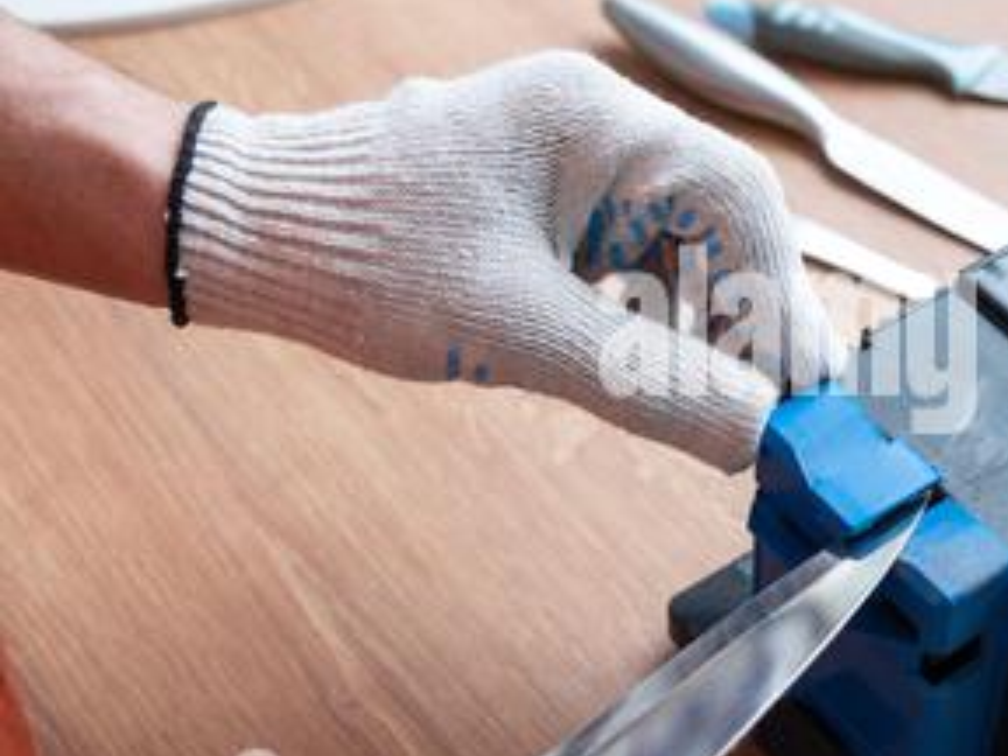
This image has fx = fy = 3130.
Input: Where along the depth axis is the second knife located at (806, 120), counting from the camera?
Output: Close to 108 centimeters.
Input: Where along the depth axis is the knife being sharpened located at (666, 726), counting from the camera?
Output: Close to 84 centimeters.
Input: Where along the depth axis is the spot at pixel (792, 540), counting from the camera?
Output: Close to 87 centimeters.
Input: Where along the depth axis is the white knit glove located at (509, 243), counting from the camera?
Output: Close to 88 centimeters.
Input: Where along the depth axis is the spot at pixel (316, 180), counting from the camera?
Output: Close to 89 centimeters.
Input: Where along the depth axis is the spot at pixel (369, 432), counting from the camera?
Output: Close to 100 centimeters.
